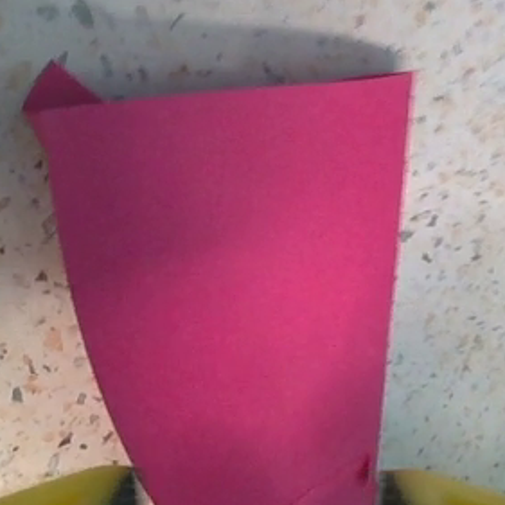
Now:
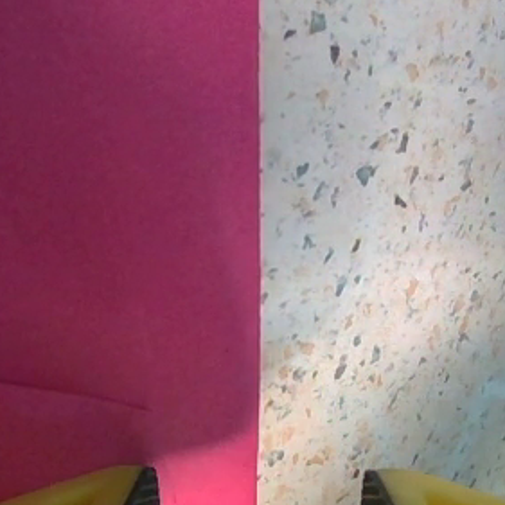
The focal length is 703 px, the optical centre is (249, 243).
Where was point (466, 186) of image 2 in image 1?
[475, 258]
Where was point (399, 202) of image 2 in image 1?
[426, 258]
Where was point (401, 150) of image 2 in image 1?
[430, 225]
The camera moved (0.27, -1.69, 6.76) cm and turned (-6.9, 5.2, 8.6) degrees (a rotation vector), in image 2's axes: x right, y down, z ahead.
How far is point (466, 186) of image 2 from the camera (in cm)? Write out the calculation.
In image 1: (475, 258)
Lens distortion: small
Without the rotation = (475, 258) rotated by (6.9, -5.2, -8.6) degrees = (401, 145)
Parallax in x = 401 − 466 = -65 px
Pixels from centre = 401 − 249 = 152 px
Depth = (focal length × move right − pixels from centre × move ahead) ÷ parallax = (703 × 0.27 − 152 × 6.76) ÷ (-65) = (189.81 − 1027.52) ÷ (-65) = -837.71 ÷ (-65) = 12.9 cm
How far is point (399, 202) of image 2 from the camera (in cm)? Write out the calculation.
In image 1: (426, 258)
Lens distortion: small
Without the rotation = (426, 258) rotated by (6.9, -5.2, -8.6) degrees = (355, 152)
Parallax in y = 152 − 202 = -50 px
Pixels from centre = 152 − 243 = -91 px
Depth = (focal length × move down − pixels from centre × move ahead) ÷ parallax = (703 × (-1.69) − (-91) × 6.76) ÷ (-50) = (-1188.07 − (-615.16)) ÷ (-50) = -572.91 ÷ (-50) = 11.5 cm
